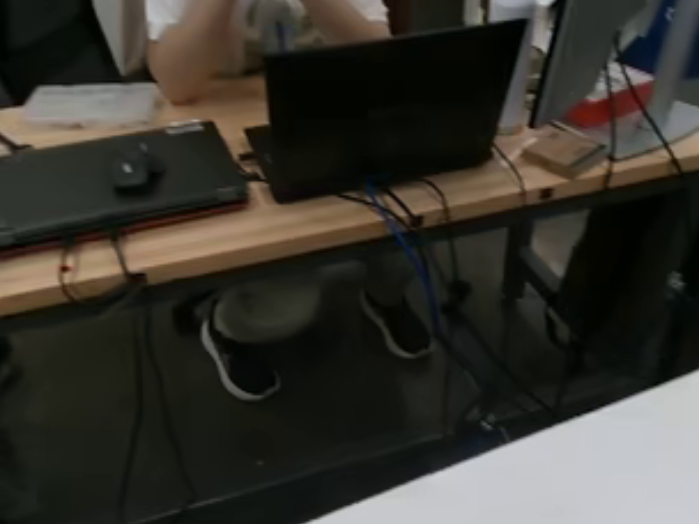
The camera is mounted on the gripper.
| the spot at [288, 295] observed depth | 134.2 cm |
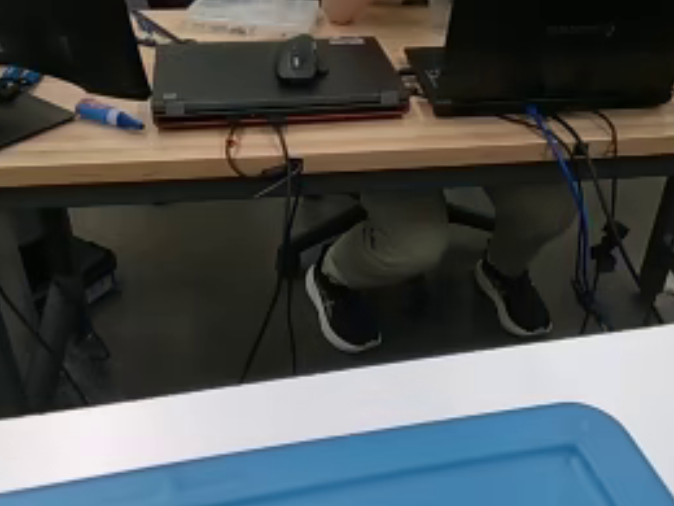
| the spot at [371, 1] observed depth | 146.3 cm |
